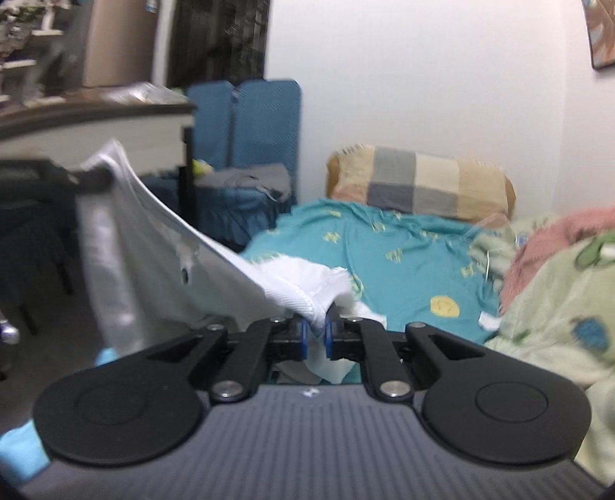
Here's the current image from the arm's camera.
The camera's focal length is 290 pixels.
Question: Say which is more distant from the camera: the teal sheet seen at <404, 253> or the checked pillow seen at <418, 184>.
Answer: checked pillow

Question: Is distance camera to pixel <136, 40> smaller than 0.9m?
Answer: no

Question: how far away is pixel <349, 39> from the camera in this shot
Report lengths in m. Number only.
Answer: 1.15

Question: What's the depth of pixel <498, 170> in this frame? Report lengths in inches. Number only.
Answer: 38

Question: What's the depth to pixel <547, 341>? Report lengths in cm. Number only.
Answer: 27

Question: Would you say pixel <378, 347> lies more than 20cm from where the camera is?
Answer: no

